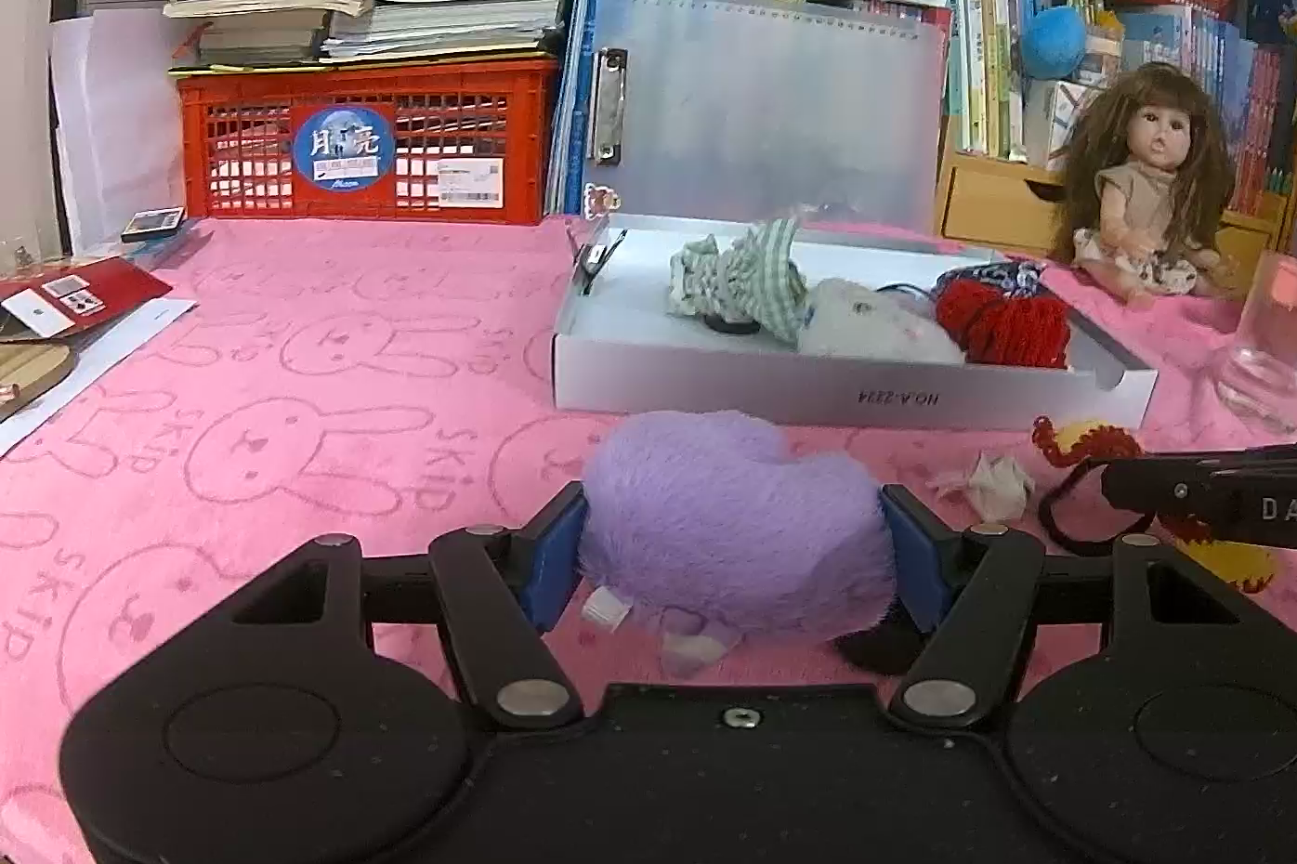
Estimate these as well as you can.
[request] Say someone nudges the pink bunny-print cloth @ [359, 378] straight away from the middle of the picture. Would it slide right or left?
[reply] left
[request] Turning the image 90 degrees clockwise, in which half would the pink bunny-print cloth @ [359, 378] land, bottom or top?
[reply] top
